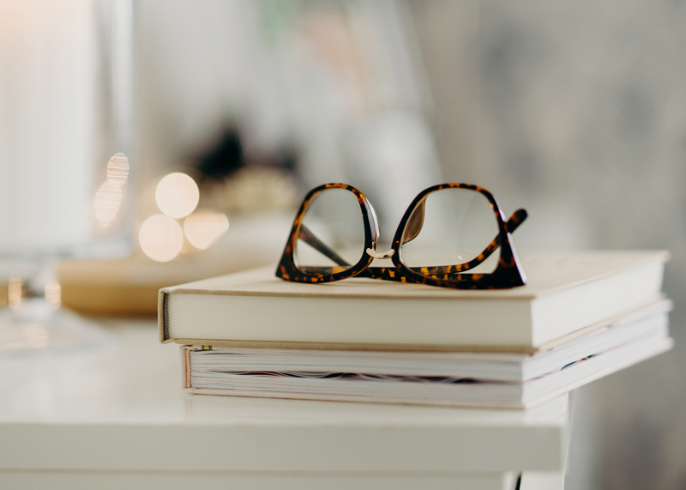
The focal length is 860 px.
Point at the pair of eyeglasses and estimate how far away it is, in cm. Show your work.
Pixel: (415, 244)
Endpoints: (288, 238), (511, 242)
Span in the image = sqrt((511 - 288)^2 + (242 - 238)^2) = 223 px
Physical span ≈ 12.9 cm
Depth = focal length * physical span / span in the image = 860 * 12.9 / 223 = 49.7 cm
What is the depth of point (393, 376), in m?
0.455
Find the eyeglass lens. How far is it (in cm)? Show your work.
Pixel: (450, 232)
Endpoints: (400, 245), (496, 220)
Span in the image = sqrt((496 - 400)^2 + (245 - 220)^2) = 99 px
Physical span ≈ 5.7 cm
Depth = focal length * physical span / span in the image = 860 * 5.7 / 99 = 49.5 cm
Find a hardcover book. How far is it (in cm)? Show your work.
Pixel: (415, 309)
Endpoints: (161, 323), (658, 295)
Span in the image = sqrt((658 - 161)^2 + (323 - 295)^2) = 498 px
Physical span ≈ 26.3 cm
Depth = focal length * physical span / span in the image = 860 * 26.3 / 498 = 45.4 cm
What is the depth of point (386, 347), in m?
0.445
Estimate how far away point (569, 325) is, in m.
0.460
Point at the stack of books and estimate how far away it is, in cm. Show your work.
Pixel: (420, 333)
Endpoints: (163, 341), (664, 320)
Span in the image = sqrt((664 - 163)^2 + (341 - 320)^2) = 501 px
Physical span ≈ 26.7 cm
Depth = focal length * physical span / span in the image = 860 * 26.7 / 501 = 45.8 cm
